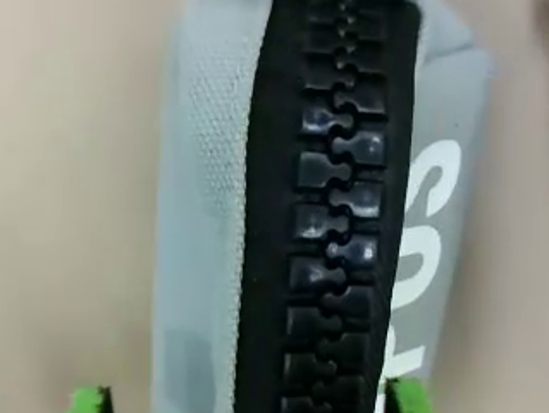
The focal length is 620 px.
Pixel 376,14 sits eleven centimetres from the camera.
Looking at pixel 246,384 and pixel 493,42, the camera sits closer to pixel 246,384.
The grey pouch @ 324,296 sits ten centimetres from the camera.
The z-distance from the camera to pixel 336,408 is eleven centimetres.
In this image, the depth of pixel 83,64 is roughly eighteen centimetres.
